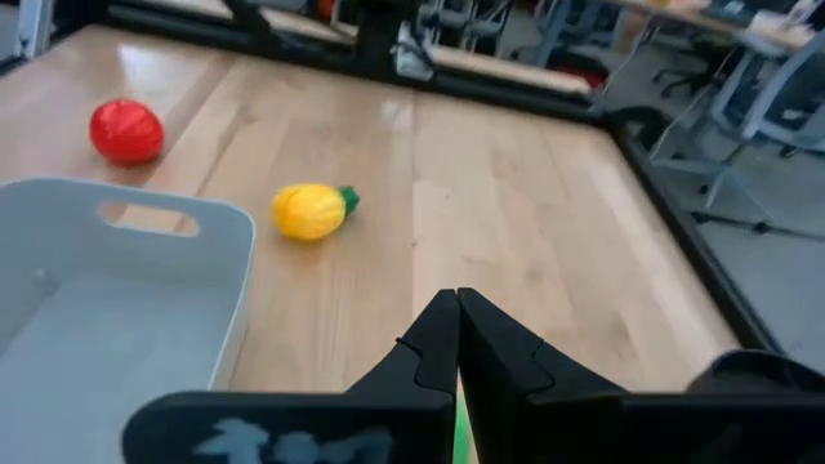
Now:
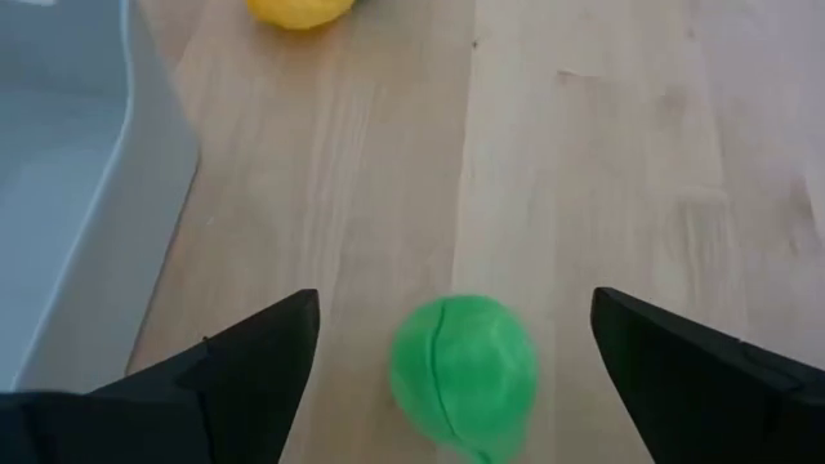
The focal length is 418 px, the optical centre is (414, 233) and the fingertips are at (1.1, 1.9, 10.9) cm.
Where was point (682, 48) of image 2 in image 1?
[537, 242]
